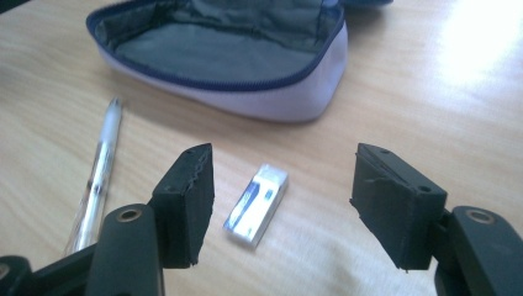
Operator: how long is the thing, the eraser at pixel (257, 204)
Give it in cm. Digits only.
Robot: 4
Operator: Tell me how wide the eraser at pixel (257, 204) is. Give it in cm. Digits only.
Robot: 2
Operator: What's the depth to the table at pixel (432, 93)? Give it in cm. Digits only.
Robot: 19
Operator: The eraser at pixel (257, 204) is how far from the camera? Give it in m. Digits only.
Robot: 0.14
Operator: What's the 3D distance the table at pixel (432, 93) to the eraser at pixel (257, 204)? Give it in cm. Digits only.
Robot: 15
